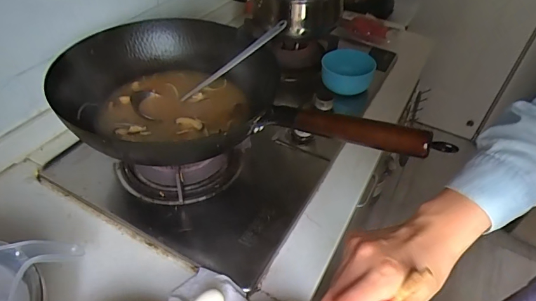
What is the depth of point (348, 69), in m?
0.754
